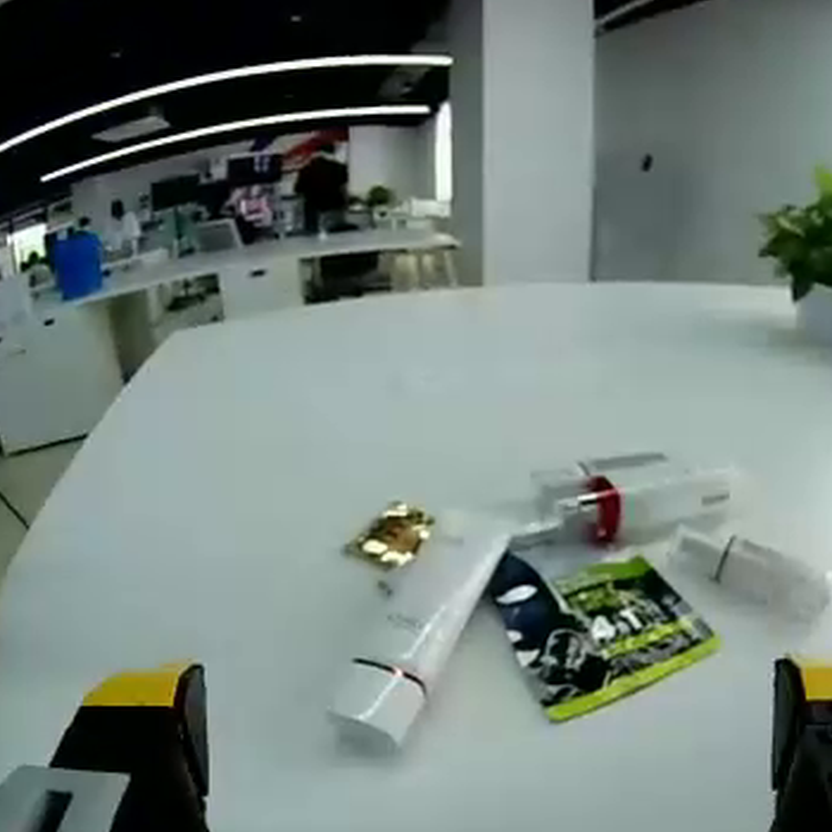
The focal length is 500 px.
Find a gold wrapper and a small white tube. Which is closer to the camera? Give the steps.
Gold wrapper: at (391, 540), depth ≈ 36.5 cm
Small white tube: at (395, 666), depth ≈ 23.6 cm
Depths: 23.6 < 36.5
Closer: small white tube
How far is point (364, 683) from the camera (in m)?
0.227
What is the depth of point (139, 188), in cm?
425.4
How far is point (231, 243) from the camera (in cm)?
295.0
